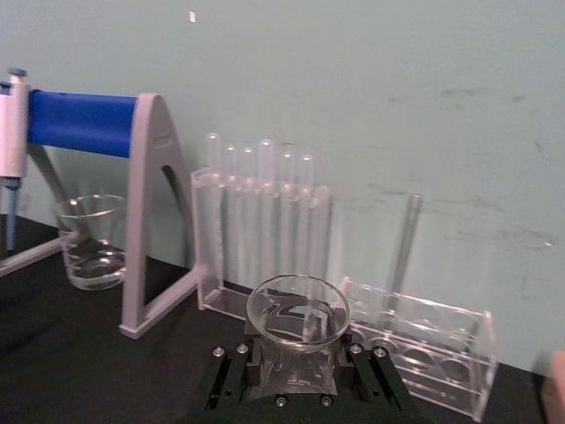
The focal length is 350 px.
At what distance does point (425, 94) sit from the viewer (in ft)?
1.09

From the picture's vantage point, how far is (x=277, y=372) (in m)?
0.14

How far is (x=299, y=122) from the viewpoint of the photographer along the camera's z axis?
399 millimetres

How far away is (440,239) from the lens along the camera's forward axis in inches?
14.68

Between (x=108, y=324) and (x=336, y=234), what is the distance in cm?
30.3

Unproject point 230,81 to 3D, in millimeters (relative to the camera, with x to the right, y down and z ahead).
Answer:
(-60, -158, 421)

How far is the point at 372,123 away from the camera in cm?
36.2

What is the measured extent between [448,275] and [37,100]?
0.55 meters

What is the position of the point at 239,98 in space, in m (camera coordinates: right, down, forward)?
(-0.050, -0.138, 0.422)

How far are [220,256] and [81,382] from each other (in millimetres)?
200

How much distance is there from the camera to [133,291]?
0.40 meters

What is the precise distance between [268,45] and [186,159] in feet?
0.63

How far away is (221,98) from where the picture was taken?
0.43m

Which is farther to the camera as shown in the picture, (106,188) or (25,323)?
(106,188)

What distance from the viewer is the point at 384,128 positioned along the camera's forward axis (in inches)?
14.15

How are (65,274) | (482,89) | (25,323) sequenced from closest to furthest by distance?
(482,89)
(25,323)
(65,274)

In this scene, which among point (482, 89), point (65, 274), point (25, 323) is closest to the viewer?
point (482, 89)

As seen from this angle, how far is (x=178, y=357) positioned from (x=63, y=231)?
0.24 meters

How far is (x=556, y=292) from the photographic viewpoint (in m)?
0.34

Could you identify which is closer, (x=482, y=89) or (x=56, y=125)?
(x=482, y=89)

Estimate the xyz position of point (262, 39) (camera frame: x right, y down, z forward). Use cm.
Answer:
(-2.0, -19.3, 38.6)

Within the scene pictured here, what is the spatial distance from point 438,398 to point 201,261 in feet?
0.98
